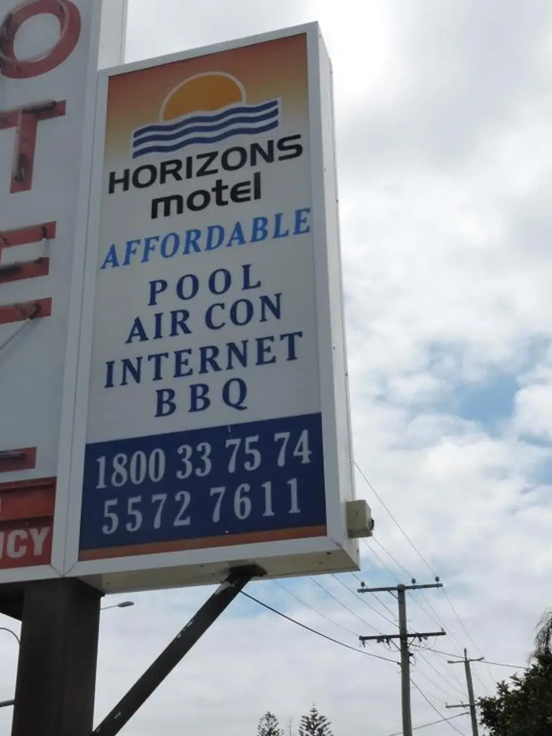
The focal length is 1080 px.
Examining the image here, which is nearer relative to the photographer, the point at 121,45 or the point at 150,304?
the point at 150,304

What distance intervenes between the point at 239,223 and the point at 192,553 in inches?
85.7

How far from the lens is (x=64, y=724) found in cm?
559

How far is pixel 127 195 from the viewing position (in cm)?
711

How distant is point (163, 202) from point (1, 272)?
45.9 inches

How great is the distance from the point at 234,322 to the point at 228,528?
4.31 ft

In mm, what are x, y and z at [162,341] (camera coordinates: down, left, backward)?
(-162, 690, -6559)

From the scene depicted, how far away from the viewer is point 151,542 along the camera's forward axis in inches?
233

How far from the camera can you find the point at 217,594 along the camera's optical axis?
5.89 meters

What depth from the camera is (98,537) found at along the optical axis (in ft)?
19.7

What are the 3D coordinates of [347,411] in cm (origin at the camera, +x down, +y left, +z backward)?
(26, -42, -636)

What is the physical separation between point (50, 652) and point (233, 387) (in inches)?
70.3

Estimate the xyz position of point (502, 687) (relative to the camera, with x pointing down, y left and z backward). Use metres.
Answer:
(5.15, -3.66, -17.45)

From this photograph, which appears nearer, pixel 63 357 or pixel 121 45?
pixel 63 357

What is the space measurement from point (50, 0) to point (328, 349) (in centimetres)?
387

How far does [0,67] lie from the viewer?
26.2 ft

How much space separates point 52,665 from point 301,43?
171 inches

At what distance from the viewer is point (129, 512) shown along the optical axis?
6052mm

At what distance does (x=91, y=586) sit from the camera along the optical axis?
6077 millimetres

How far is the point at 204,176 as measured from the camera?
7030 millimetres

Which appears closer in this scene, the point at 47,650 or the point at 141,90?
the point at 47,650
